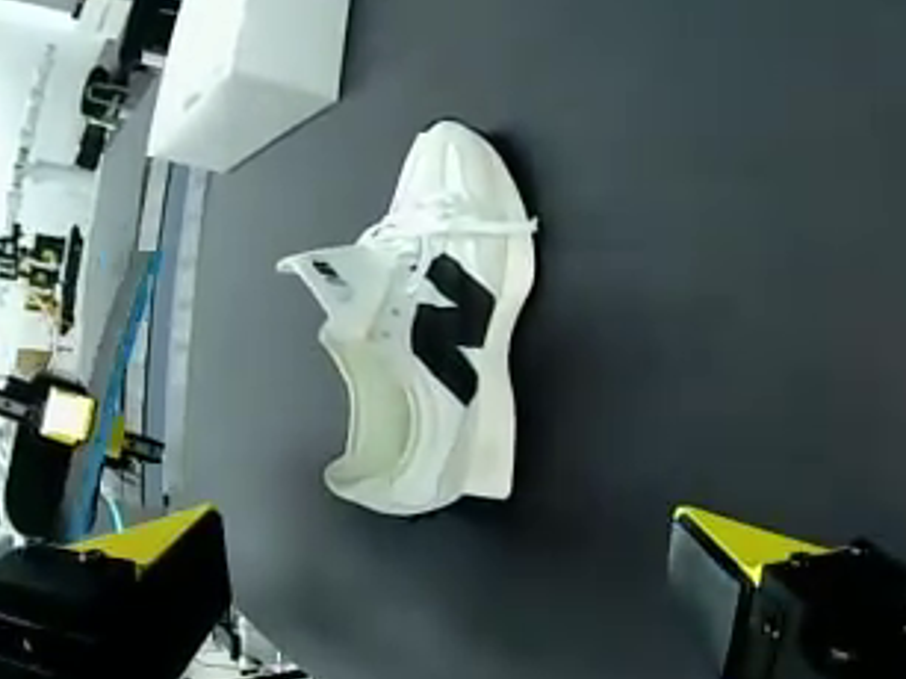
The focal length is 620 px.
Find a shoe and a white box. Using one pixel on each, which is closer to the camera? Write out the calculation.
Shoe: at (423, 302), depth ≈ 40.6 cm
White box: at (252, 66), depth ≈ 62.0 cm
Comparison: 40.6 < 62.0
Closer to the camera: shoe
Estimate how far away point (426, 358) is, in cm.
39.8
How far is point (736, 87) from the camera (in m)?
0.329
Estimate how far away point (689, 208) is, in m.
0.349
